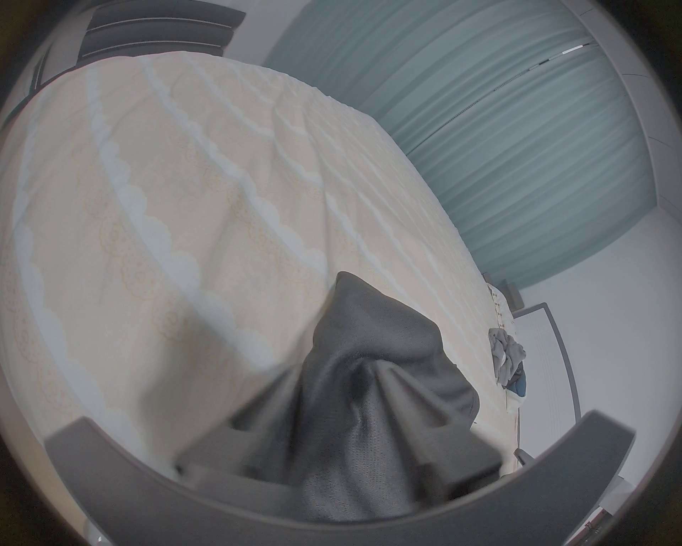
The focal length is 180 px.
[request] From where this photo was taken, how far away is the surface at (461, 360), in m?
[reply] 0.289 m
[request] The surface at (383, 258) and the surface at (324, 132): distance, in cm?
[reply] 25.3 cm
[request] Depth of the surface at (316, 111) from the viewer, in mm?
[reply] 312 mm
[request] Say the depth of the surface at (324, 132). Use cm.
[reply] 27.9 cm
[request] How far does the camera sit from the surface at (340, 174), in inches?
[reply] 9.5 in
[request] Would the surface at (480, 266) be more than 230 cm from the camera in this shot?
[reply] no
